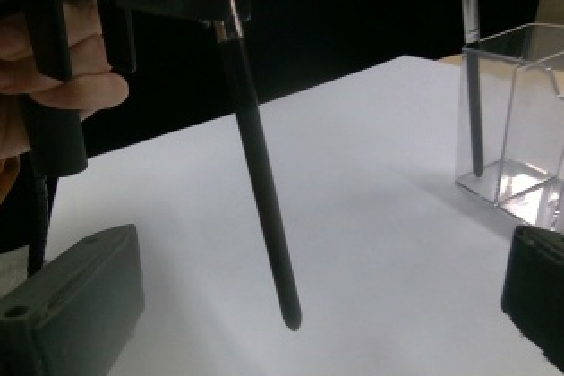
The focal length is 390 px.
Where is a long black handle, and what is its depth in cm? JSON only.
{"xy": [231, 45], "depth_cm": 10.7}
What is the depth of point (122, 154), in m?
0.467
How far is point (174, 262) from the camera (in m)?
0.282
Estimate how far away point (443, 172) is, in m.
0.310
